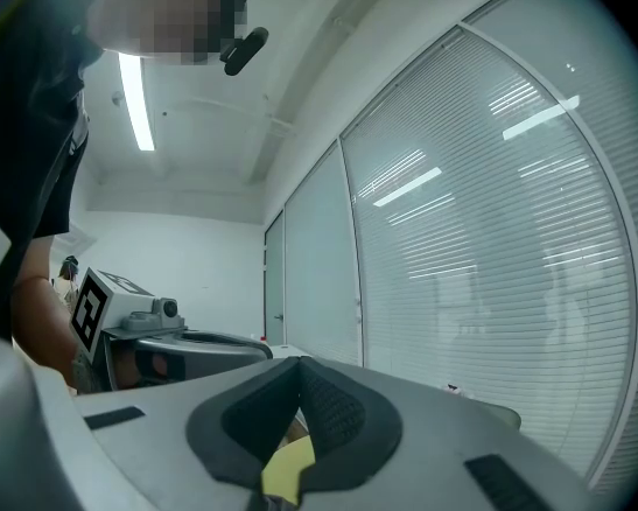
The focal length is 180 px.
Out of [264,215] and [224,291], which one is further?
[264,215]

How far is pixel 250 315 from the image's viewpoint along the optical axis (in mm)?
2419

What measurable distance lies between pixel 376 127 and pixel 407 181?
453 millimetres

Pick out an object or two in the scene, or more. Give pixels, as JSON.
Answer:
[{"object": "long ceiling strip light", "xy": [135, 97]}, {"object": "bare forearm", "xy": [34, 321]}]

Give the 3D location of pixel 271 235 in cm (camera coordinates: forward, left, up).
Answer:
(249.2, 68.8, 30.2)

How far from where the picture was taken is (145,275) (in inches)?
72.16

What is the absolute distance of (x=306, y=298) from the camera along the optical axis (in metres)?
1.439

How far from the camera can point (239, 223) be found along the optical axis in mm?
2682

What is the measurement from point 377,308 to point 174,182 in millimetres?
3406

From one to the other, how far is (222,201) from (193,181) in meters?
0.653

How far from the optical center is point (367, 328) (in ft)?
2.883

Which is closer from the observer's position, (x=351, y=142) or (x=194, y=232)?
(x=351, y=142)

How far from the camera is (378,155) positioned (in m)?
0.918

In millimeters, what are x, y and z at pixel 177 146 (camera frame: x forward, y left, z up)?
(1939, 2038, 1690)

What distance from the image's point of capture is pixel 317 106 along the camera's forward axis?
1.536 meters

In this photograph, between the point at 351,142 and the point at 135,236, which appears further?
the point at 135,236

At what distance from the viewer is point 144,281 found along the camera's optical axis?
180.8cm

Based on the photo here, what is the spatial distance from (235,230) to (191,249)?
0.732 m
